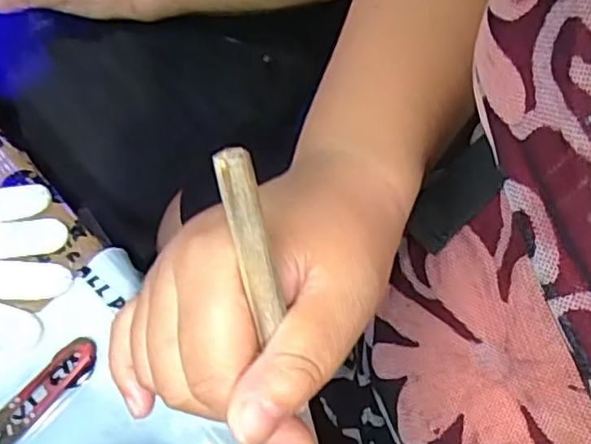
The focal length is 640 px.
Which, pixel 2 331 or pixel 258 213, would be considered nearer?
pixel 258 213

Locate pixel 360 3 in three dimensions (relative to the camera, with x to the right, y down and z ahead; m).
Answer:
(0.032, -0.097, 0.307)

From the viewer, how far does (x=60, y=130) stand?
730 mm

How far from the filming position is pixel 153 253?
686mm

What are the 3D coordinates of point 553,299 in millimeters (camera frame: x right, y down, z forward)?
(87, 26, 205)

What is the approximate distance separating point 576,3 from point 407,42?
0.320 feet

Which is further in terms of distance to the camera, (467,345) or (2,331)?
(2,331)

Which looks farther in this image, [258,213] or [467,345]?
[467,345]

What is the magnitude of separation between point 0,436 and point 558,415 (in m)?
0.374

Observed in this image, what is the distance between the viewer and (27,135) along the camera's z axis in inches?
29.42

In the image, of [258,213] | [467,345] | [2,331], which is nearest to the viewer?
[258,213]

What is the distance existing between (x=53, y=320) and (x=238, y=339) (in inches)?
12.78

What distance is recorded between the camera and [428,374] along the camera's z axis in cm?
28.7

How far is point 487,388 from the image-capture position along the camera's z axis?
0.261 m

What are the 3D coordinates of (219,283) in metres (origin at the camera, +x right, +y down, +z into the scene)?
(-0.022, 0.020, 0.203)

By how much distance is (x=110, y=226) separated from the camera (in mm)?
675

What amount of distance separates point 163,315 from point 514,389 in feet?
0.469

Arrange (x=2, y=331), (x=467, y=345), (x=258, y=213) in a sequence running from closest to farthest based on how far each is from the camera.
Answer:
(x=258, y=213)
(x=467, y=345)
(x=2, y=331)

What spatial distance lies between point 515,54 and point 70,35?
0.632 meters

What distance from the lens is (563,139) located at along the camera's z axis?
0.650ft

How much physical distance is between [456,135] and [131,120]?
1.565 feet

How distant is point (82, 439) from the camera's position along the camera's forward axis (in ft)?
1.447

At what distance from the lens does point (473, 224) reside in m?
0.281
